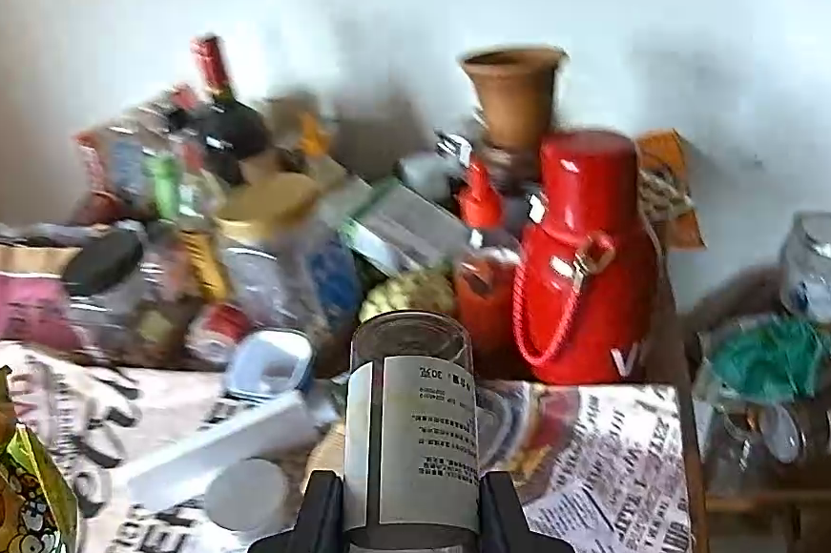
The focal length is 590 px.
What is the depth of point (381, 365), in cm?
12.4
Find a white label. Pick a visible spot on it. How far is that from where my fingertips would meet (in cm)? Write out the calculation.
Where the fingertips would meet: at (408, 510), depth: about 12.9 cm
White label: at (426, 475), depth: about 11.0 cm
Ahead = object depth - fingertip depth = 11.0 - 12.9 = -1.9 cm
Right of the fingertips: about 0.3 cm
Down from the fingertips: about -1.2 cm
Total distance = sqrt(ahead^2 + right^2 + down^2) = sqrt((-1.9)^2 + 0.3^2 + (-1.2)^2) = 2.3 cm
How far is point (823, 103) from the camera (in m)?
0.507
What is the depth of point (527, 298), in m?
0.409
